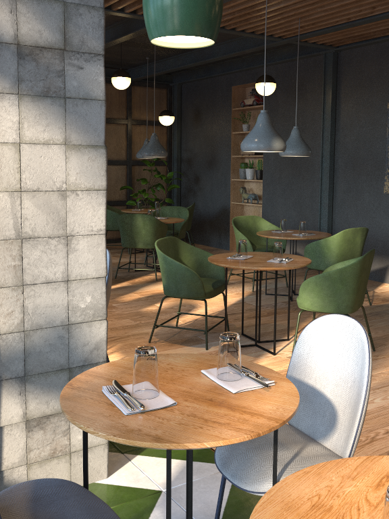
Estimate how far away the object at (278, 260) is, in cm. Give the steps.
Endpoints: (267, 260), (292, 260)
Physical span: about 18.9 cm
Span in pixels = 292 - 267 = 25 px
Focal length: about 600 px
Distance = focal length * physical span / span in pixels = 600 * 18.9 / 25 = 453.6 cm
